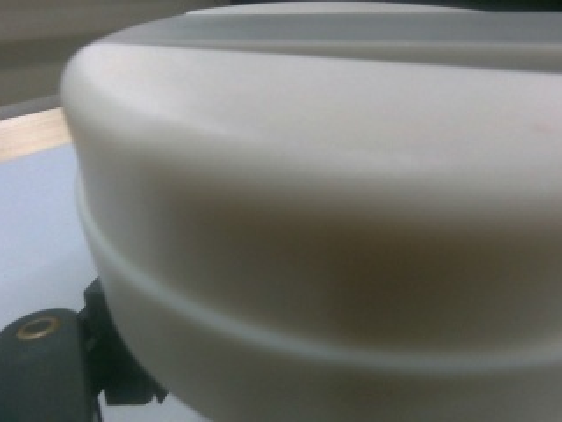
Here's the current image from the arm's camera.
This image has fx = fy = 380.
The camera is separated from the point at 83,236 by 183 millimeters.
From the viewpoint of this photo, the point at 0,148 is 276 millimeters away.
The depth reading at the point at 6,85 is 1180 millimeters.
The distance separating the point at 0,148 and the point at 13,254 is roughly 145 millimeters.
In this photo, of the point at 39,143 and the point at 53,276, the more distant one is the point at 39,143.
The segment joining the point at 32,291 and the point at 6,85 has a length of 1316 millimeters.
